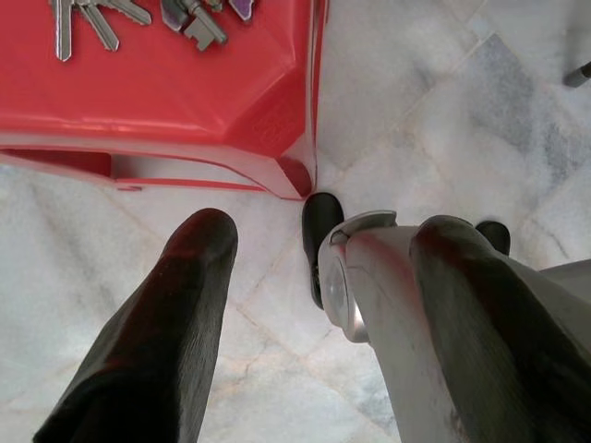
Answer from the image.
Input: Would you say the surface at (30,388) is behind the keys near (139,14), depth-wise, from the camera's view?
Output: yes
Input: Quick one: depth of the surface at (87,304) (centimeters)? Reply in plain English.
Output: About 63.5 cm.
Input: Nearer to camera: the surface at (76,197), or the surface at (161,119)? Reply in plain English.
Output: The surface at (161,119), by the look of it.
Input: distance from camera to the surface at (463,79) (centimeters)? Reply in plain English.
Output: About 61.0 cm.
